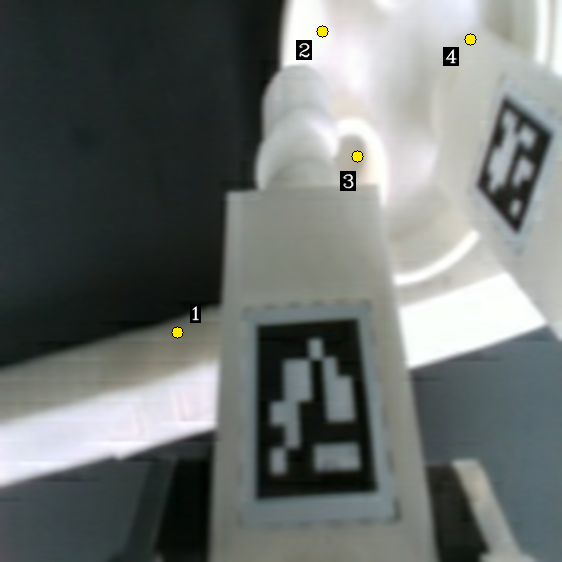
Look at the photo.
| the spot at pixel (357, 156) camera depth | 18.4 centimetres. |
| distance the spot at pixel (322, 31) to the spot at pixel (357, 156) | 3.6 centimetres. |
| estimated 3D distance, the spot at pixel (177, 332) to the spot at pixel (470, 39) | 15.2 centimetres. |
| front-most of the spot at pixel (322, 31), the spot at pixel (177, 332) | The spot at pixel (322, 31). |
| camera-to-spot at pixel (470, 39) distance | 15.3 centimetres. |
